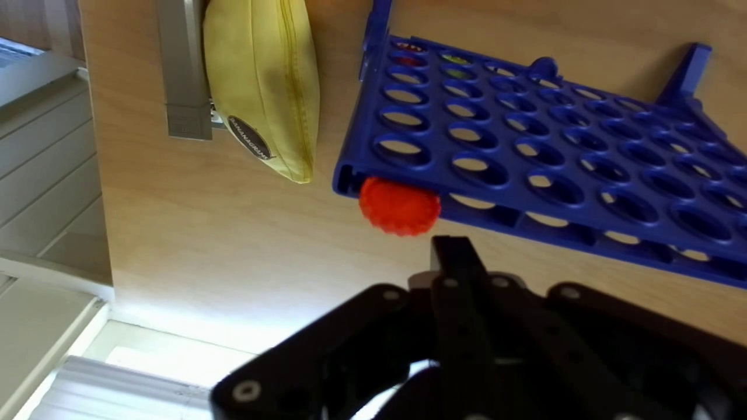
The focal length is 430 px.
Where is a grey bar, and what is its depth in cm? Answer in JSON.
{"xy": [187, 70], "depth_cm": 36.5}
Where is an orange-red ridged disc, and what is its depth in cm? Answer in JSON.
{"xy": [400, 207], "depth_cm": 16.3}
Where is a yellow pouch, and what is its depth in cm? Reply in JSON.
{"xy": [262, 87], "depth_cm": 36.8}
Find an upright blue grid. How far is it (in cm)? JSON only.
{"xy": [502, 140], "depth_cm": 20.6}
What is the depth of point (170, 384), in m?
0.615
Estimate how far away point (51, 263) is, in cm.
67.3
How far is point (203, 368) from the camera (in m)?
0.677
